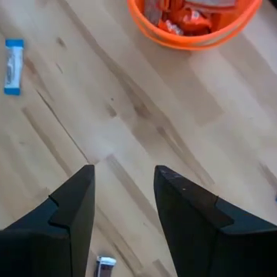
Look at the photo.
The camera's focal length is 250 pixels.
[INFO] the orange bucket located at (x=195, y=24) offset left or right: Right: 9.6cm.
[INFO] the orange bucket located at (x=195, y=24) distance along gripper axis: 23.5cm.
